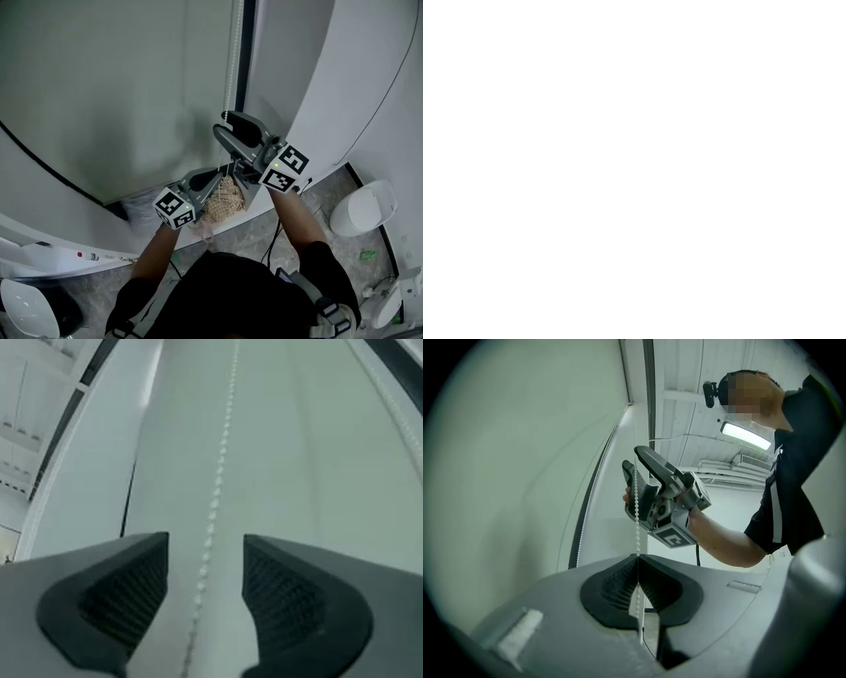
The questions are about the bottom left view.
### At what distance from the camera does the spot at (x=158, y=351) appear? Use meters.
0.875 m from the camera.

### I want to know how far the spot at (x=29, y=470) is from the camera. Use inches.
Close to 131.6 in.

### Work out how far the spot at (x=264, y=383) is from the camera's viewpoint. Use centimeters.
Approximately 35.5 cm.

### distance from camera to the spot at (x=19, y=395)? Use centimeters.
Maybe 167.5 cm.

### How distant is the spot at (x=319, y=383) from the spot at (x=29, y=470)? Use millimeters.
Looks like 4663 mm.

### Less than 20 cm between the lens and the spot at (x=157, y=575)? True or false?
true

